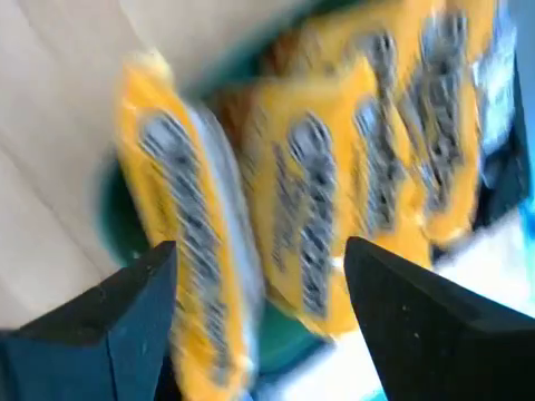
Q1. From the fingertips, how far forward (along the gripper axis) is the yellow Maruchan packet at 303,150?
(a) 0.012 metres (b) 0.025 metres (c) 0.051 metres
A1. (c)

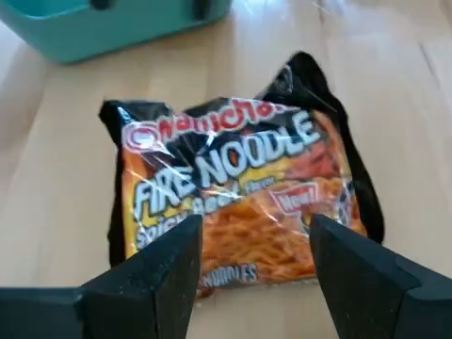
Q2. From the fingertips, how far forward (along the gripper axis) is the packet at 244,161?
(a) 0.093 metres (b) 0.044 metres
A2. (b)

